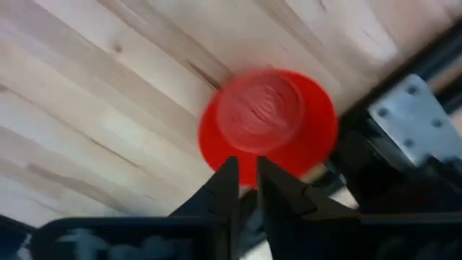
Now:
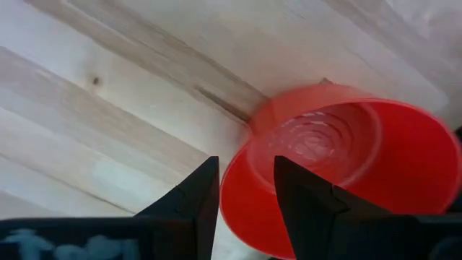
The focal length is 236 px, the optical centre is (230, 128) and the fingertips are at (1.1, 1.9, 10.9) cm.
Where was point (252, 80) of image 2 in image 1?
[224, 61]
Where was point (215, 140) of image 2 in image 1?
[196, 102]
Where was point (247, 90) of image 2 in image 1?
[221, 67]
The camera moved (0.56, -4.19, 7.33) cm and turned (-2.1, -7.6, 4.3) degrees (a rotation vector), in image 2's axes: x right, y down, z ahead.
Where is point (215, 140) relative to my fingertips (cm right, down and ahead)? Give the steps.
In image 1: (196, 102)
Lens distortion: small
Without the rotation = (196, 102) rotated by (2.1, 7.6, -4.3) degrees = (225, 95)
Parallax in y = 95 - 140 = -45 px
Pixels from centre = 95 - 128 = -33 px
Depth = (focal length * move down - pixels from centre * move ahead) / parallax = (236 * (-4.19) - (-33) * 7.33) / (-45) = (-988.84 - (-241.89)) / (-45) = -746.95 / (-45) = 16.6 cm
Right of the camera = (x - centre x) * depth / focal length = (215 - 230) * 16.6 / 236 = -1.1 cm
Down from the camera = (y - centre y) * depth / focal length = (140 - 128) * 16.6 / 236 = 0.8 cm
Offset = (right, down, depth) - fingertips = (-1.1, 0.8, 16.6) - (1.1, 1.9, 10.9) = (-2.2, -1.1, 5.7) cm
Between the fingers? no
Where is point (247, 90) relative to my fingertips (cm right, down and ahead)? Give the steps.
In image 1: (221, 67)
Lens distortion: small
Without the rotation = (221, 67) rotated by (2.1, 7.6, -4.3) degrees = (247, 57)
Parallax in y = 57 - 90 = -33 px
Pixels from centre = 57 - 128 = -71 px
Depth = (focal length * move down - pixels from centre * move ahead) / parallax = (236 * (-4.19) - (-71) * 7.33) / (-33) = (-988.84 - (-520.43)) / (-33) = -468.41 / (-33) = 14.2 cm
Right of the camera = (x - centre x) * depth / focal length = (247 - 230) * 14.2 / 236 = 1.0 cm
Down from the camera = (y - centre y) * depth / focal length = (90 - 128) * 14.2 / 236 = -2.3 cm
Offset = (right, down, depth) - fingertips = (1.0, -2.3, 14.2) - (1.1, 1.9, 10.9) = (-0.1, -4.2, 3.3) cm
Between the fingers? no
